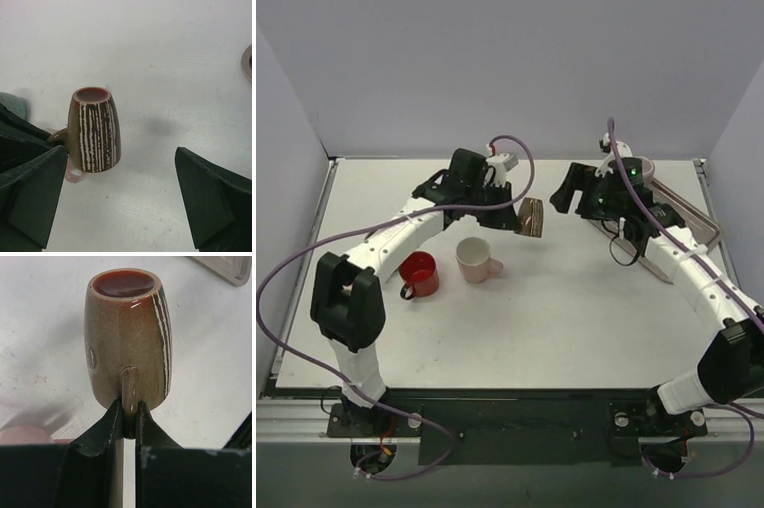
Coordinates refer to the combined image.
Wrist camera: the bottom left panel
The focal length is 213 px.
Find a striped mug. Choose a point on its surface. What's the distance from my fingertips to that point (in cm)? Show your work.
Where the fingertips would meet: at (131, 405), depth ~ 14.9 cm
Striped mug: at (126, 340), depth ~ 12.1 cm
Ahead = object depth - fingertip depth = 12.1 - 14.9 = -2.8 cm
Right of the fingertips ~ -0.2 cm
Down from the fingertips ~ -4.0 cm
Straight-line distance = sqrt(ahead**2 + right**2 + down**2) = sqrt((-2.8)**2 + (-0.2)**2 + (-4.0)**2) = 4.9 cm
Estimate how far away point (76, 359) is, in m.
0.294
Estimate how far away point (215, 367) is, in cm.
43.0
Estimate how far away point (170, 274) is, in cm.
35.7
